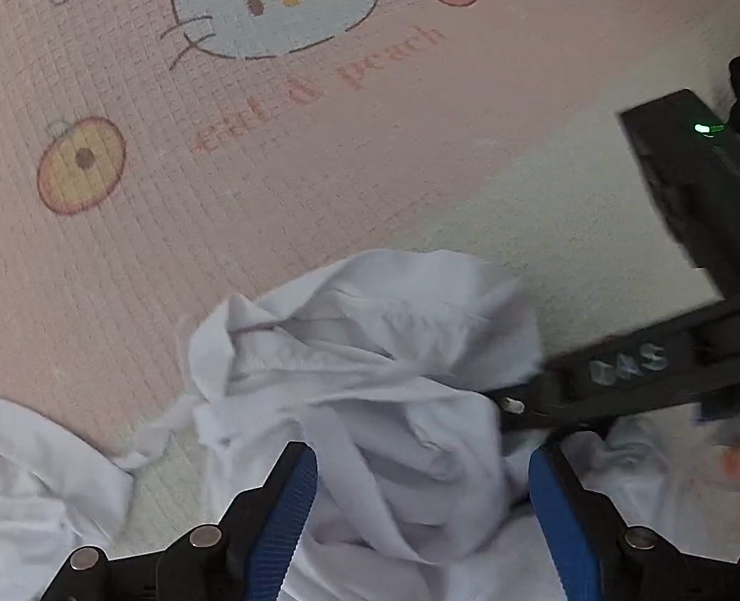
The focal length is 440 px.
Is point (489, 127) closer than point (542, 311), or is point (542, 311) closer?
point (542, 311)

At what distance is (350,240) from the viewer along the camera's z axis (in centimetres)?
24.7

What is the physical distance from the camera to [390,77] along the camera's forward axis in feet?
0.999

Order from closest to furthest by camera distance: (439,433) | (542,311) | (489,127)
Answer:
(439,433), (542,311), (489,127)

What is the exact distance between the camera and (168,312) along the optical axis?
9.09 inches

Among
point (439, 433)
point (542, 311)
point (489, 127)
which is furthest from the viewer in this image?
point (489, 127)

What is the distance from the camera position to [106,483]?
0.193 metres

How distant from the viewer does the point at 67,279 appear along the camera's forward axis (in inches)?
9.41

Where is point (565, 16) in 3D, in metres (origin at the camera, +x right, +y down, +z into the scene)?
(0.191, -0.304, 0.354)

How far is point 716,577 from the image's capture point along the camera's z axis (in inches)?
1.99

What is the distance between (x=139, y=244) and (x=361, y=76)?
0.198 meters

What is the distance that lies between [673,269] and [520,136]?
0.141m

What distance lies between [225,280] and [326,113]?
5.46 inches

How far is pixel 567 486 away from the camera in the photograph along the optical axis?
0.086m

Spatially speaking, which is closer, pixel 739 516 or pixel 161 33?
pixel 739 516

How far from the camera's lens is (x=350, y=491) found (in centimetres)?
14.9

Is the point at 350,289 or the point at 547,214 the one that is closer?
the point at 350,289

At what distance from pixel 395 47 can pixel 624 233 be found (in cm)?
23.0

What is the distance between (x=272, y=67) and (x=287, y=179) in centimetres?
10.2

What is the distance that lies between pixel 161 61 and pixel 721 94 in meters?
0.531

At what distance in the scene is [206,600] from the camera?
5.7cm

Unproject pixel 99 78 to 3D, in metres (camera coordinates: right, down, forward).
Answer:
(-0.195, -0.159, 0.239)

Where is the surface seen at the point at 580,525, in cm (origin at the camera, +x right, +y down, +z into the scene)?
(4.2, 4.6, 7.3)
